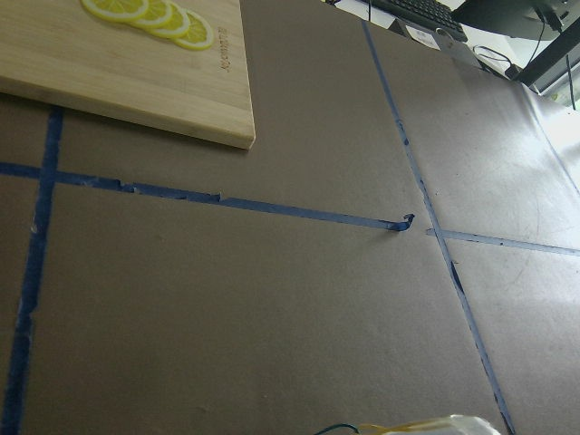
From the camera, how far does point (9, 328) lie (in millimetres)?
248

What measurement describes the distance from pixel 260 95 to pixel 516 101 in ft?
2.00

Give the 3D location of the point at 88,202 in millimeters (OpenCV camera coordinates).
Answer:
(-148, -13, 309)

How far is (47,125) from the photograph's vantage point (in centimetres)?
32.4

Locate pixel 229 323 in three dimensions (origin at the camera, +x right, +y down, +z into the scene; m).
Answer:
(-0.045, 0.077, 0.314)

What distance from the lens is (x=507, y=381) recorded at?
42.1 centimetres

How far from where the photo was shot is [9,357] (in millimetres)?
240

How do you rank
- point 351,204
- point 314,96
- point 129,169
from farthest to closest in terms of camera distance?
point 314,96 > point 351,204 > point 129,169

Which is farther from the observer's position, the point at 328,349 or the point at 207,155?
the point at 207,155

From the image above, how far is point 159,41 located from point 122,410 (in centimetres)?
32.8

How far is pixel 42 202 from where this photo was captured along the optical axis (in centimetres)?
29.3

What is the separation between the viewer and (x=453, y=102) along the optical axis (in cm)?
68.9

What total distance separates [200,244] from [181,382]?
0.11 metres

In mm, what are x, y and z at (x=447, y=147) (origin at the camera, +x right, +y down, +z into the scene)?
(224, -104, 603)

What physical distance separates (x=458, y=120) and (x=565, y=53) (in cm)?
46.5

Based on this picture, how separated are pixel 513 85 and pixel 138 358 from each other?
89.9 centimetres

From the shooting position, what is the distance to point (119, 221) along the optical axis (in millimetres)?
313

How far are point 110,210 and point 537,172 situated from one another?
68.1 centimetres

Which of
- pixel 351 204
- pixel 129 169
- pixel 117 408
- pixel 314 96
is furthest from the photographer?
pixel 314 96

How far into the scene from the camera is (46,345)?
0.25 meters

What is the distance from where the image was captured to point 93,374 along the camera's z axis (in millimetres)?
256

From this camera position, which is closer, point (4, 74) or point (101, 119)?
point (4, 74)

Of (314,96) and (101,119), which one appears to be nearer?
(101,119)
